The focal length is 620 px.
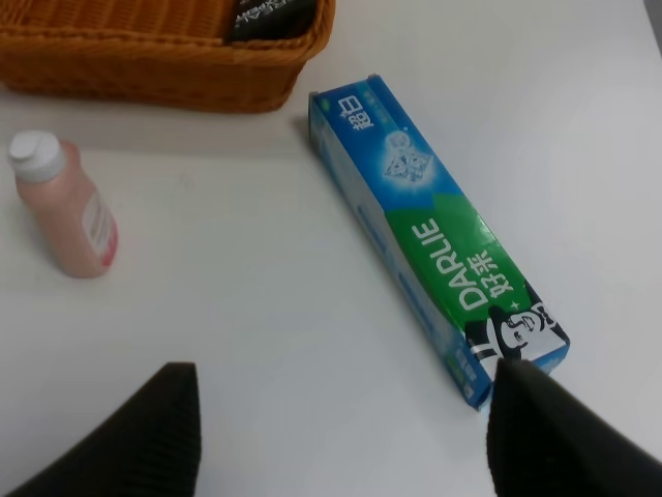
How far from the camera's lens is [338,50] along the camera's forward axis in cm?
53.3

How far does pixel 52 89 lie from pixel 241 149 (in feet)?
0.494

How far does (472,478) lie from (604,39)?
399mm

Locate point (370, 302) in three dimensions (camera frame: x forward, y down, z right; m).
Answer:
(0.411, 0.033, 0.028)

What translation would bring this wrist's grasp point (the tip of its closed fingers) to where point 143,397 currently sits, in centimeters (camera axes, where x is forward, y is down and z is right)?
(-1.9, -0.7, -3.4)

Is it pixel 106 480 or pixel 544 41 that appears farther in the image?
pixel 544 41

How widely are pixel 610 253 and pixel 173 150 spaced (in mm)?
325

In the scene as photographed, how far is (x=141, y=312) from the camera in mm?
404

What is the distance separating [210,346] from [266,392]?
47mm

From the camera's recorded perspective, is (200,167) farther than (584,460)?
Yes

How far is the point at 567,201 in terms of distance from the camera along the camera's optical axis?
0.459 meters

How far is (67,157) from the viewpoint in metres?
0.348

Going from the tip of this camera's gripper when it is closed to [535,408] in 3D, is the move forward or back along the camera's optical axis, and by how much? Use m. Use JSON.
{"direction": "back", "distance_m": 0.022}

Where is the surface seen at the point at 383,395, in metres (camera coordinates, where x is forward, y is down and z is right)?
(0.379, 0.087, 0.033)

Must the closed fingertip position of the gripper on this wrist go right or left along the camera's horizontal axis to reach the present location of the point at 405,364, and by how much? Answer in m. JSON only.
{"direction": "right", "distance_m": 0.044}

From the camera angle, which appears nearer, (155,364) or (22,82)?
(155,364)

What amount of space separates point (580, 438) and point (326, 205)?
36.8cm

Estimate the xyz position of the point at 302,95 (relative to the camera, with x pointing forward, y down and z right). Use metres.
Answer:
(0.506, -0.127, -0.021)

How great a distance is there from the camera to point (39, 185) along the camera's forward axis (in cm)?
33.7

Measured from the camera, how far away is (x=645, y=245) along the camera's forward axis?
0.441 m

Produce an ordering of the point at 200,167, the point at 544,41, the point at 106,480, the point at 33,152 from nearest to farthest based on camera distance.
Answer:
the point at 106,480
the point at 33,152
the point at 200,167
the point at 544,41

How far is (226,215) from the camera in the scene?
44.3cm

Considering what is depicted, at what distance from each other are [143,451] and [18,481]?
0.316 m

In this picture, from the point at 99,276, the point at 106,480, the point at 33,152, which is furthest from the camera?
the point at 99,276

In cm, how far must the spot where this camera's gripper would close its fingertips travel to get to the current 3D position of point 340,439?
25.8

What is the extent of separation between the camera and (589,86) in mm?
519

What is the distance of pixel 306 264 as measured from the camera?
1.393 ft
